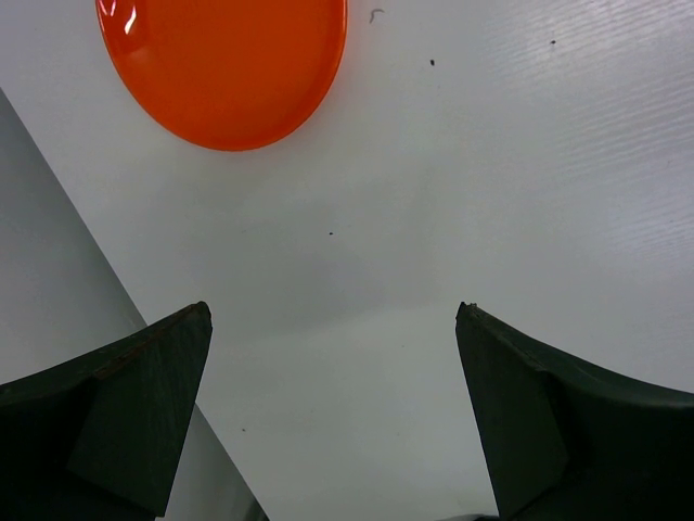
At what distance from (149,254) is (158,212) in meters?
0.039

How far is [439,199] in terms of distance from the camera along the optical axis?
26.8cm

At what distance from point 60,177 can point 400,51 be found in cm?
27.0

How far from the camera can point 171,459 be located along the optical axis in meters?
0.118

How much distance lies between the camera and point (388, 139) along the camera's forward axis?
260 millimetres

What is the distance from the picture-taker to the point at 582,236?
0.848 feet

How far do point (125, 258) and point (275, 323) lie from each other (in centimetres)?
13.3

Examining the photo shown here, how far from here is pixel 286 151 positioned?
0.908 feet

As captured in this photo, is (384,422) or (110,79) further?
(384,422)

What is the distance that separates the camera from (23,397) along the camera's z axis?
0.070 metres

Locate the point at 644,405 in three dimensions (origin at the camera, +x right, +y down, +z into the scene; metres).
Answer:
(0.040, 0.020, 0.057)

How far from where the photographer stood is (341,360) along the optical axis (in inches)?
13.13

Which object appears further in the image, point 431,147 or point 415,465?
point 415,465

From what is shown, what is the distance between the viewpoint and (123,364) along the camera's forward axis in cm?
9.3

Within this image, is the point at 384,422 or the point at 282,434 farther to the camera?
the point at 282,434

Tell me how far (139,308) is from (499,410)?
13.00 inches

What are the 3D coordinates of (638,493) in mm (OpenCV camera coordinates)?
(41, 33, 60)

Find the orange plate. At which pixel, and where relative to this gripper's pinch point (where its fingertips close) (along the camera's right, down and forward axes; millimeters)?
(222, 65), offset (-70, -136, 105)
